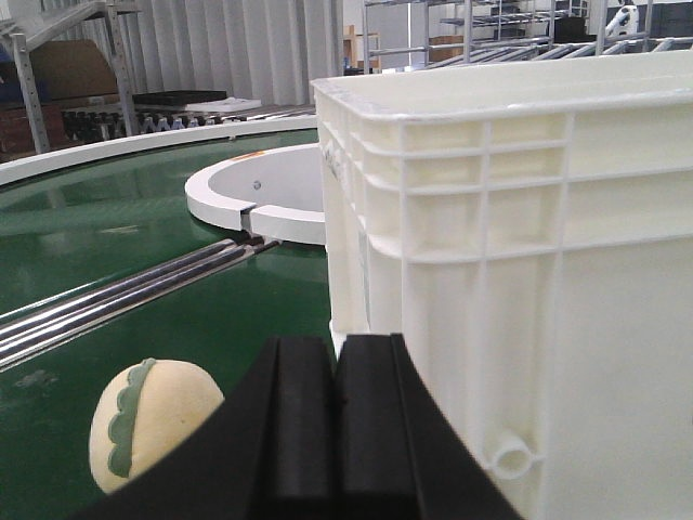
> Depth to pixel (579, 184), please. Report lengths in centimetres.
21.7 centimetres
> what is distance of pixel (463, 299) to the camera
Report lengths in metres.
0.223 metres
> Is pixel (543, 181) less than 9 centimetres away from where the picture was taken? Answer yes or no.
no
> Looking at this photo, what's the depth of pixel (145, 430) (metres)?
0.311 metres
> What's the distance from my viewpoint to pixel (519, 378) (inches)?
9.4 inches
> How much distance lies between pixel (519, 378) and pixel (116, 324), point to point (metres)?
0.426 metres
